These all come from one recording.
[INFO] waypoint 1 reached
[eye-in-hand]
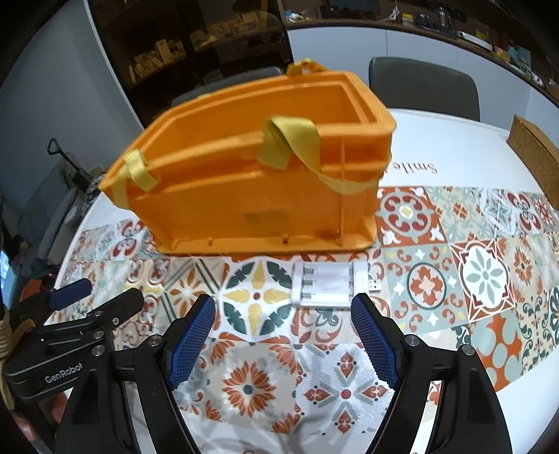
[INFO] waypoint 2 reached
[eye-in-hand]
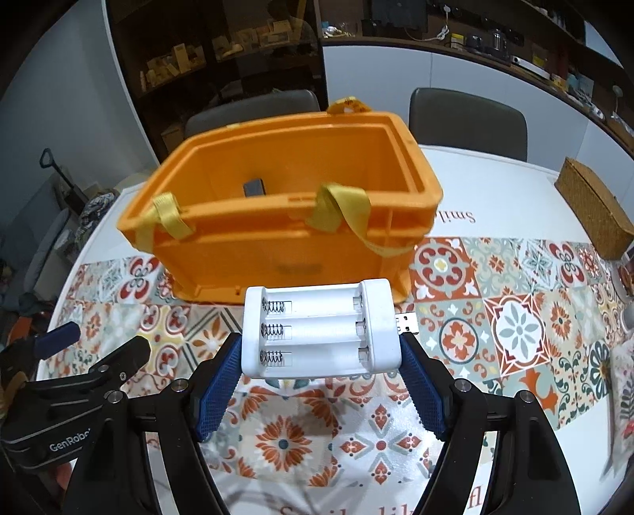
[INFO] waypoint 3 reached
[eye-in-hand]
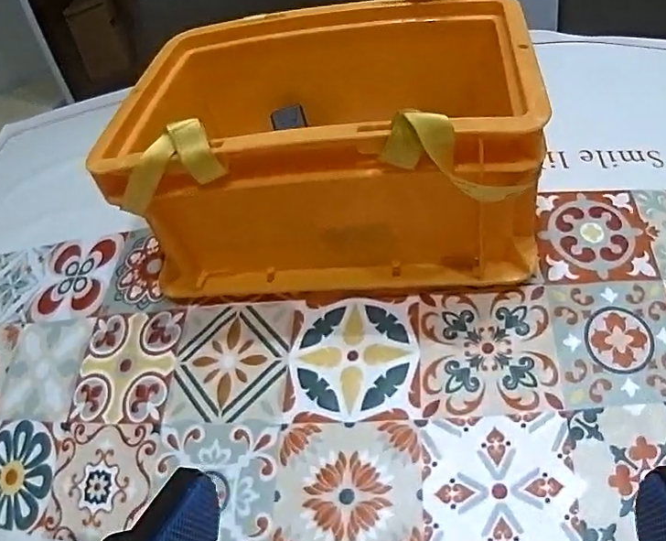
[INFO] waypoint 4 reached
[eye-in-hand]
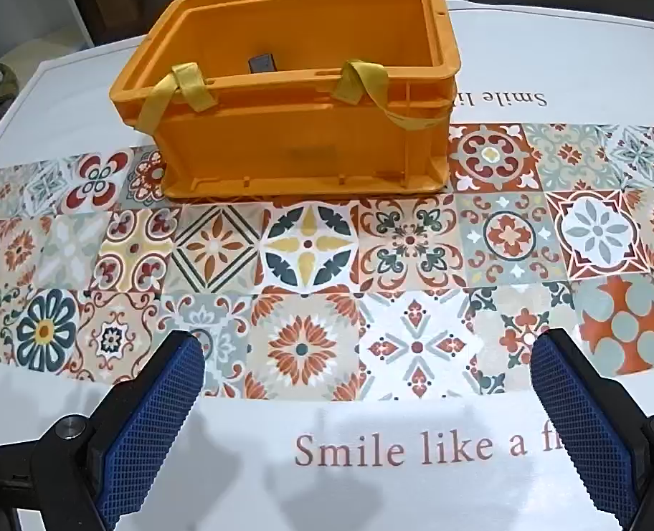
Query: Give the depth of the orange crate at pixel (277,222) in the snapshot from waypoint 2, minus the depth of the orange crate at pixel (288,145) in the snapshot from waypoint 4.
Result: -20.4 centimetres
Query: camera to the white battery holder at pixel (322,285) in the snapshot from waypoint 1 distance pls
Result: 20.9 centimetres
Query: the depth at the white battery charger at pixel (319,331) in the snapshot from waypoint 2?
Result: 11.5 centimetres
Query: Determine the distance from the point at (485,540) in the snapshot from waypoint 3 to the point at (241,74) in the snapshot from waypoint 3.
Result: 41.1 centimetres
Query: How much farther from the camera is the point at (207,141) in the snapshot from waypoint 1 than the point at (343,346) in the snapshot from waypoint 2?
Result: 19.8 centimetres
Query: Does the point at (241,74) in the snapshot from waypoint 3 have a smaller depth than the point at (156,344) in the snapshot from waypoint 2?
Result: nope
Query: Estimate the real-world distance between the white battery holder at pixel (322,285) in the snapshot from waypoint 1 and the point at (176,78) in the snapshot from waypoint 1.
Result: 154.2 centimetres
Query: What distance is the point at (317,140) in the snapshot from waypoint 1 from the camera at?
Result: 11.6 centimetres
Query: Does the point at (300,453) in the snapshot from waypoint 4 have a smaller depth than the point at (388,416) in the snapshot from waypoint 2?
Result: nope
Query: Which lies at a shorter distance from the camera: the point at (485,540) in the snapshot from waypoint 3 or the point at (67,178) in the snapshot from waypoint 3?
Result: the point at (485,540) in the snapshot from waypoint 3
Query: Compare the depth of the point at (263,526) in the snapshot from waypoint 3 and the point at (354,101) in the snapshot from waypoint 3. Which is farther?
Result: the point at (354,101) in the snapshot from waypoint 3
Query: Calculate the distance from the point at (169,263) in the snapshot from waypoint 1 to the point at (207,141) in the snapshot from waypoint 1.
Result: 20.1 centimetres
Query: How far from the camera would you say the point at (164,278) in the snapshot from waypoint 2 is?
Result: 32.0 centimetres
